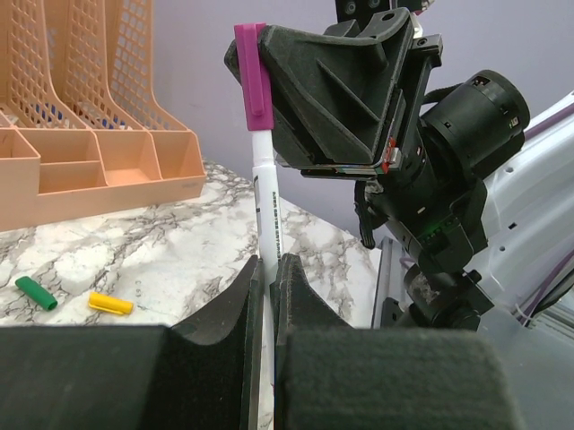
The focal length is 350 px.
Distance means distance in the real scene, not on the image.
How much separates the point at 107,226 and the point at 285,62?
0.384 meters

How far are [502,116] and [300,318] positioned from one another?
245 mm

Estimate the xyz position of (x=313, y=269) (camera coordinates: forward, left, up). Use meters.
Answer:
(0.543, -0.036, -0.076)

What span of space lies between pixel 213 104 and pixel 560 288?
0.741 m

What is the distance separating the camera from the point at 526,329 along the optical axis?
650mm

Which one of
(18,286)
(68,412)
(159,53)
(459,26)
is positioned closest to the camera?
(68,412)

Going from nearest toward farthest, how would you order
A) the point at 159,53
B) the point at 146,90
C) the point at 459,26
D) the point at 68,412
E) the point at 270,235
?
the point at 68,412 < the point at 270,235 < the point at 459,26 < the point at 146,90 < the point at 159,53

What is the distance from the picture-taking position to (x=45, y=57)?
1.540 feet

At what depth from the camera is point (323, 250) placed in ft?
1.976

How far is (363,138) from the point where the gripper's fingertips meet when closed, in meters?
0.081

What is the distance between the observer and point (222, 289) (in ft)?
1.412

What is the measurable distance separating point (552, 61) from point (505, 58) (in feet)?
0.216

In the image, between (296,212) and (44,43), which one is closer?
(44,43)

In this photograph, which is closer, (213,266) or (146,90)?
(213,266)

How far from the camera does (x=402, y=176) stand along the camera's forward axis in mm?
241

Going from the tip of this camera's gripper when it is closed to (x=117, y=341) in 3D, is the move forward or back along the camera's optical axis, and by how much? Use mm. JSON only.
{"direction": "back", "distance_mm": 116}

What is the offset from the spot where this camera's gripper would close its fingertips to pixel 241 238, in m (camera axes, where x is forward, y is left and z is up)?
(0.385, 0.067, -0.010)

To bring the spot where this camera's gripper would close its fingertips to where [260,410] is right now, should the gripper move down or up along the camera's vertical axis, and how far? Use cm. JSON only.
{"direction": "down", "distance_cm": 3.0}

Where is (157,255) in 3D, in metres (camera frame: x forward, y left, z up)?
(0.432, 0.164, -0.044)

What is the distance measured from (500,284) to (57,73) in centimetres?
74.0

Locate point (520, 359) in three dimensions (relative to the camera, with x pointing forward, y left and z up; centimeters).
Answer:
(55.5, -36.8, -22.4)

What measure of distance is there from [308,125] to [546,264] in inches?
25.90

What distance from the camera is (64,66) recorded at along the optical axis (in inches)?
23.71

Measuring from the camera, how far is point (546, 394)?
508 millimetres

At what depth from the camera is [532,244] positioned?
35.0cm

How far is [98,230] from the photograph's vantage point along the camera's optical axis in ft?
1.401
